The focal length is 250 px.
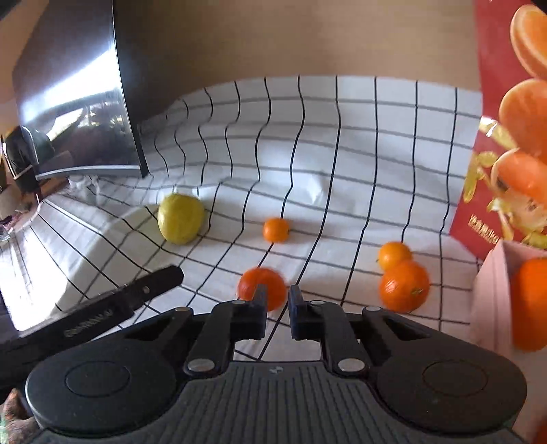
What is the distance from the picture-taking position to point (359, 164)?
0.268m

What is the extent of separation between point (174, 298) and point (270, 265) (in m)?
0.111

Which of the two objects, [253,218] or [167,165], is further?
[167,165]

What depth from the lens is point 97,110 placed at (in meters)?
0.260

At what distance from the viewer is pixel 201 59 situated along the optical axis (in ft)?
0.995

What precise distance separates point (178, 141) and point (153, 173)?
0.332 feet

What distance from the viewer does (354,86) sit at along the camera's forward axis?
25.1cm

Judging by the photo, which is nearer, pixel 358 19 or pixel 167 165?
pixel 358 19

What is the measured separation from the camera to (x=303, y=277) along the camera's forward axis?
250 mm

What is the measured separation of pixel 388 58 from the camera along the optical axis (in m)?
0.213

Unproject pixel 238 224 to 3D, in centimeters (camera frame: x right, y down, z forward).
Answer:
(-4.7, -0.7, 31.5)

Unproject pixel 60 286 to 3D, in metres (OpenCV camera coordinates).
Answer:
(-0.288, 0.075, 0.243)

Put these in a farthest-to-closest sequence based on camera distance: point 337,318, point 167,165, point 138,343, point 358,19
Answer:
point 167,165, point 358,19, point 337,318, point 138,343

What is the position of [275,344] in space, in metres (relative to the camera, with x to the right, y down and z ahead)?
(-0.001, 0.096, 0.200)

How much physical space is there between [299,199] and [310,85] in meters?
0.145

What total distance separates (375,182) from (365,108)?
0.092m

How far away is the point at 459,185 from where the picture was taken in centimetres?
24.7

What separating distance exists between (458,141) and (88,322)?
1.235 ft

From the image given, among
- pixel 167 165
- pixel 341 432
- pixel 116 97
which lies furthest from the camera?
pixel 167 165

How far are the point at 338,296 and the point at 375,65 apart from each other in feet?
0.827

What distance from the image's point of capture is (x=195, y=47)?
0.293 metres

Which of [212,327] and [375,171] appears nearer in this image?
[212,327]

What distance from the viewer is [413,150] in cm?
26.4
